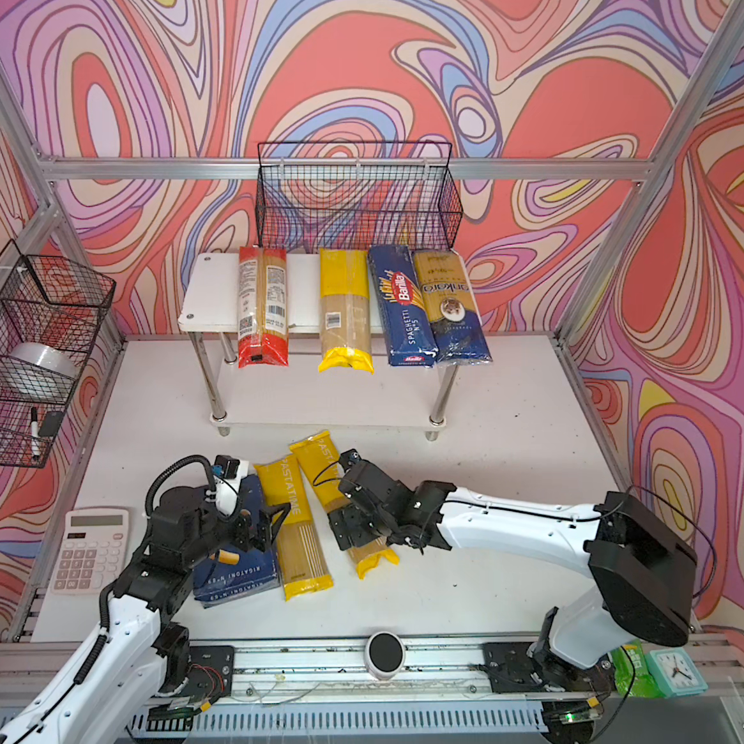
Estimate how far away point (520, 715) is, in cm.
71.8
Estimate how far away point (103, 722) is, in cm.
52.5
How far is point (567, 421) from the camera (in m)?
1.082
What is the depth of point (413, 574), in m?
0.846
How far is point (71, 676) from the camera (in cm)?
48.2
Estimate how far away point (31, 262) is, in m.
0.837
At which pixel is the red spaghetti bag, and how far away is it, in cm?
(264, 283), 78.8 cm
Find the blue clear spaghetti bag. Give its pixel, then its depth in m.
(460, 336), 0.730 m
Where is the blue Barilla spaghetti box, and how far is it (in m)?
(411, 341), 0.692 m
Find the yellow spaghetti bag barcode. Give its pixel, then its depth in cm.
(345, 274), 81.0 cm
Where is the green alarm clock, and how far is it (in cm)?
(674, 670), 73.6 cm
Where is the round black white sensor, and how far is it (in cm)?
(385, 651), 72.6 cm
